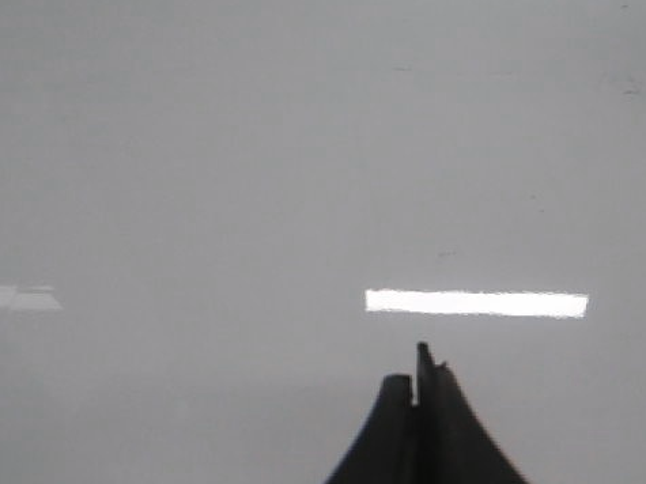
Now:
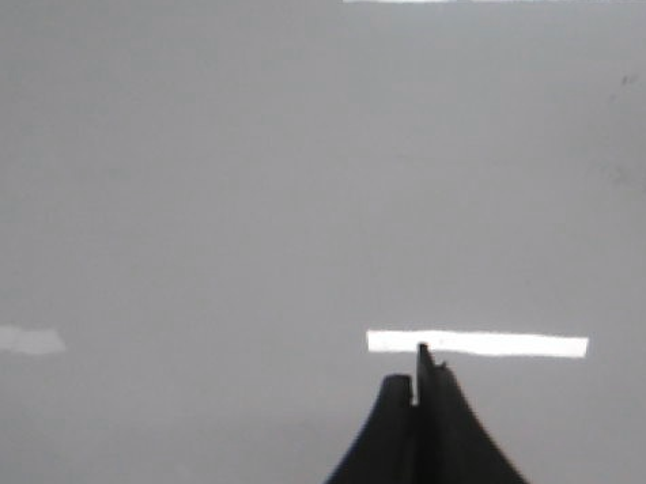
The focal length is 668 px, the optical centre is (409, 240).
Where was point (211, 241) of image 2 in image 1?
[202, 164]
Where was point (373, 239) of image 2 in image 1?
[371, 160]
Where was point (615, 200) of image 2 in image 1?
[626, 113]
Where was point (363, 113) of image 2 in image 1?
[359, 27]
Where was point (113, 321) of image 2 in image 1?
[102, 248]
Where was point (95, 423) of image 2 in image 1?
[87, 352]
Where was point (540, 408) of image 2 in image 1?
[548, 330]
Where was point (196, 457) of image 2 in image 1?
[193, 385]
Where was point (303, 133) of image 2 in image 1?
[296, 50]
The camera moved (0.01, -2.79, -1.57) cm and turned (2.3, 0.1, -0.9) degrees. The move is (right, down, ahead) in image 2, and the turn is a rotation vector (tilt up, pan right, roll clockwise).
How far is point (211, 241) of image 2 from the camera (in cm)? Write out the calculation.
Match in image 1: (202, 164)
Lens distortion: small
Without the rotation = (202, 164) rotated by (-2.3, -0.1, 0.9) degrees = (203, 188)
Shift in y = 188 - 241 = -53 px
Pixels from centre = 188 - 240 = -52 px
Depth = (focal length * move down - pixels from centre * move ahead) / shift = (668 * (-2.79) - (-52) * (-1.57)) / (-53) = (-1863.72 - 81.64) / (-53) = -1945.36 / (-53) = 36.7 cm
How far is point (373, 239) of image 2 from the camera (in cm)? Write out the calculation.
Match in image 1: (371, 160)
Lens distortion: small
Without the rotation = (371, 160) rotated by (-2.3, -0.1, 0.9) degrees = (371, 186)
Shift in y = 186 - 239 = -53 px
Pixels from centre = 186 - 240 = -54 px
Depth = (focal length * move down - pixels from centre * move ahead) / shift = (668 * (-2.79) - (-54) * (-1.57)) / (-53) = (-1863.72 - 84.78) / (-53) = -1948.5 / (-53) = 36.8 cm
